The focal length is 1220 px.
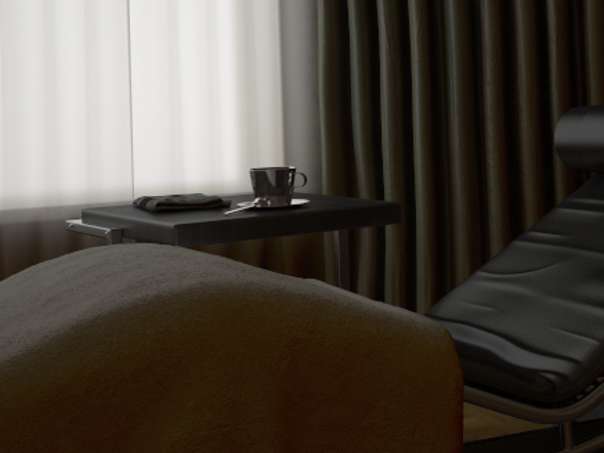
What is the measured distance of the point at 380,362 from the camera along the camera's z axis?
1.66 m

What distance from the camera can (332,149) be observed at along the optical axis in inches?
137

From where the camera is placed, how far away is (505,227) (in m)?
3.26

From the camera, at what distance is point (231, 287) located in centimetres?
161

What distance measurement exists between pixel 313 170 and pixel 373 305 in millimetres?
1766

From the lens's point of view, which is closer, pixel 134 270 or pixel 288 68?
pixel 134 270

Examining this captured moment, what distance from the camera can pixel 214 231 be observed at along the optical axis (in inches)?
92.5

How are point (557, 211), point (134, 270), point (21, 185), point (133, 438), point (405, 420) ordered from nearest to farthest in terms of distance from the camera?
point (133, 438) < point (405, 420) < point (134, 270) < point (557, 211) < point (21, 185)

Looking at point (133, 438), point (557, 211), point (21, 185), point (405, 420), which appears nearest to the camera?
point (133, 438)

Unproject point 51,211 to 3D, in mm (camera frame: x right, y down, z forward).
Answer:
(-649, -45, 3316)

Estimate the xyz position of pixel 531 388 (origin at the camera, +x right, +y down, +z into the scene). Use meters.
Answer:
(0.33, 0.23, 1.78)

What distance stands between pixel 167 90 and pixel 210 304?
1896 millimetres

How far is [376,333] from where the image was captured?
5.46ft

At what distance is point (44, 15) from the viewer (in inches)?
129

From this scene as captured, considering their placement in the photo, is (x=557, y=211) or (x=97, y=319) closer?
(x=97, y=319)

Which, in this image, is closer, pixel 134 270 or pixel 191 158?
pixel 134 270

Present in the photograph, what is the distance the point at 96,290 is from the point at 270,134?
6.22 feet

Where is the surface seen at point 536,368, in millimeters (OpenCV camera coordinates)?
(357, 214, 1888)

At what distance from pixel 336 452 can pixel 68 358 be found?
37 centimetres

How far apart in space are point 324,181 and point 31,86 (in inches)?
33.1

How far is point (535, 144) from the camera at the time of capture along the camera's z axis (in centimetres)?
323

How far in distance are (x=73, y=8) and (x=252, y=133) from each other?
0.59 metres

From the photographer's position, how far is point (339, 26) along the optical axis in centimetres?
345
